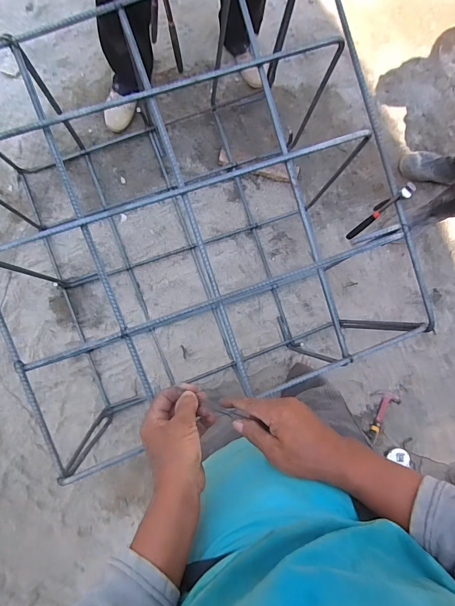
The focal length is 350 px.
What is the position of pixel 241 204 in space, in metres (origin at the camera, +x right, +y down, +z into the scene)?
(0.047, -0.327, 1.215)

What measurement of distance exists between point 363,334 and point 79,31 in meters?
1.323

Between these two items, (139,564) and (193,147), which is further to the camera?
(193,147)

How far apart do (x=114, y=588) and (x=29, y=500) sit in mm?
944

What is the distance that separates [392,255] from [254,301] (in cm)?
51.5

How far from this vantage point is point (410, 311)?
4.056 ft

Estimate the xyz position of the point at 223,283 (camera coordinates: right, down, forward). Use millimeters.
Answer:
(-14, -63, 1208)

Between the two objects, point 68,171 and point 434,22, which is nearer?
point 68,171

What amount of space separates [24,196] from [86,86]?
391 mm

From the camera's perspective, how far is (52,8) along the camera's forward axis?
112.4 centimetres

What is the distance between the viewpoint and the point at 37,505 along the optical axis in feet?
3.313

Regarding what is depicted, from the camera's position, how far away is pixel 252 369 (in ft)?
3.929

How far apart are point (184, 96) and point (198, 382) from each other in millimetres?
935

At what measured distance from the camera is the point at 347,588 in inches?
8.44

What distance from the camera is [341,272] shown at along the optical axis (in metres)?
1.240

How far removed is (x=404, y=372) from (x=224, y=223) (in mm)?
815

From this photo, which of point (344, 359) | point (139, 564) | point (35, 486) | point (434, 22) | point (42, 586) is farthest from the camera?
point (434, 22)

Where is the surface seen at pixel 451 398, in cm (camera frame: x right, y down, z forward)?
(75.9, 32.9, 119.1)

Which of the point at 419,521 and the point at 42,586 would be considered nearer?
the point at 419,521

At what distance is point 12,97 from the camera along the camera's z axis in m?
1.116

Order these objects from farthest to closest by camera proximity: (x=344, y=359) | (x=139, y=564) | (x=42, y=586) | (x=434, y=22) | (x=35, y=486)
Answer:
(x=434, y=22)
(x=35, y=486)
(x=42, y=586)
(x=344, y=359)
(x=139, y=564)

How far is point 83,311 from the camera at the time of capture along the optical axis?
1158 millimetres

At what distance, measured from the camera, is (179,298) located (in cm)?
119.9
